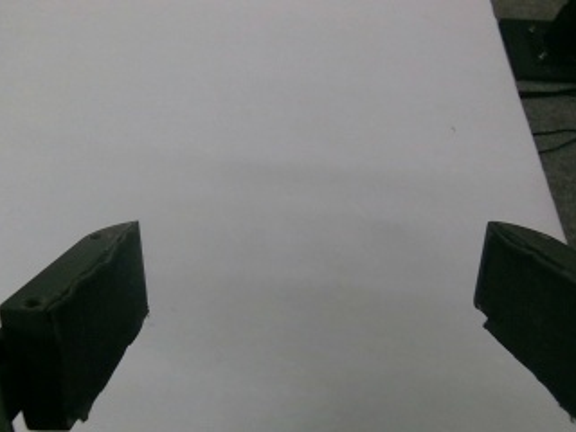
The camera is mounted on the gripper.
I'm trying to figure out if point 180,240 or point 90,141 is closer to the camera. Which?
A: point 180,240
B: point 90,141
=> A
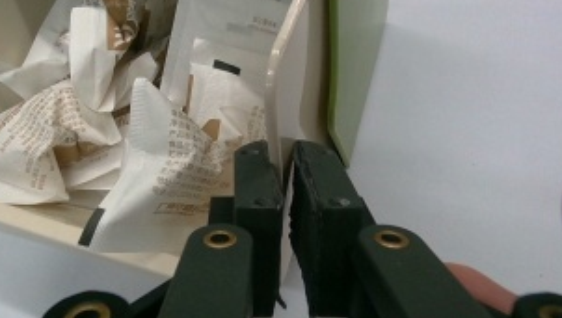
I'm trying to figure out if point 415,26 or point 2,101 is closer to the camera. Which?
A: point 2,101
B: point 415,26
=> A
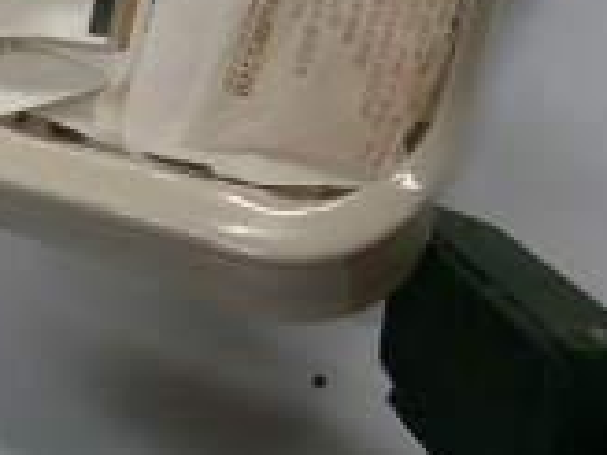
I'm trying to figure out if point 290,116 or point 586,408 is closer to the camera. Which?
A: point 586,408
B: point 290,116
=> A
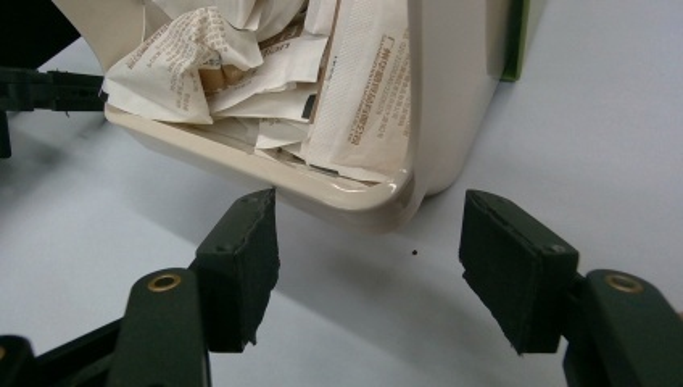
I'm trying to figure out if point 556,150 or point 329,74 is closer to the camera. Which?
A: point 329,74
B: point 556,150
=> A
